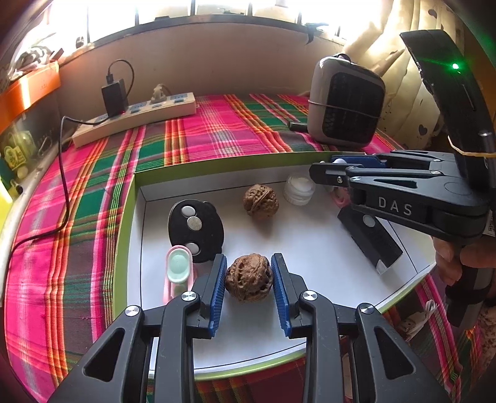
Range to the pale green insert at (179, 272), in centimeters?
The camera is 10.0 centimeters from the pale green insert at (179, 272).

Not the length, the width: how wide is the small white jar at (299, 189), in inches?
Approximately 1.0 inches.

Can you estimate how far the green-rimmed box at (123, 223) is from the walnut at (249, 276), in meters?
They're about 0.087 meters apart.

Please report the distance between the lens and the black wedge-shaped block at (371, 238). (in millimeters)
I'd estimate 125 millimeters.

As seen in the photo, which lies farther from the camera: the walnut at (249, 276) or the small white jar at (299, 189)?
The farther one is the small white jar.

